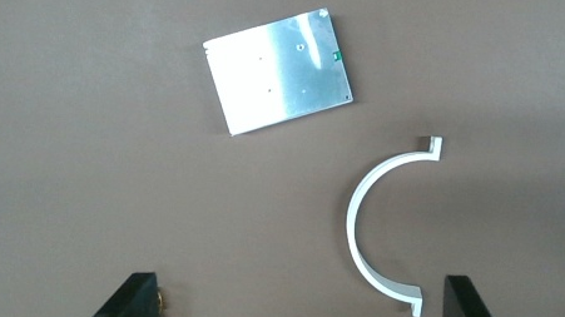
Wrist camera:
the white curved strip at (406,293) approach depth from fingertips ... 36 cm.
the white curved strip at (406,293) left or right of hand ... Right.
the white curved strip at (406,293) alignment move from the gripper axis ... Right by 9 cm / down by 16 cm.
